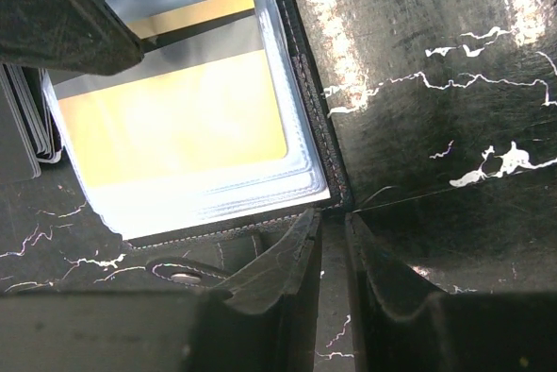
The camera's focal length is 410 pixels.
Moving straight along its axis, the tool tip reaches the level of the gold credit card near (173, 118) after 2 cm.
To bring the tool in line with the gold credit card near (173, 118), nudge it left.
